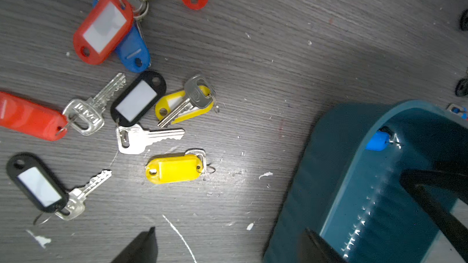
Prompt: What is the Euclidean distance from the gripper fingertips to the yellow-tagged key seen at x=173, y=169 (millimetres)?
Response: 89

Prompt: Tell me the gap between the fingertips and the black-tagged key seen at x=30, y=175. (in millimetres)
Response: 152

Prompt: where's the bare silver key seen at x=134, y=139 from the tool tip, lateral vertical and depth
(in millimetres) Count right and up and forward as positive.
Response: (-71, +14, +77)

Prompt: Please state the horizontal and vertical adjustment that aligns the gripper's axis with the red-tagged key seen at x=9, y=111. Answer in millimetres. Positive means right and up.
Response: (-142, +42)

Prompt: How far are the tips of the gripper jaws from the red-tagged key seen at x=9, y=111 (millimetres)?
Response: 160

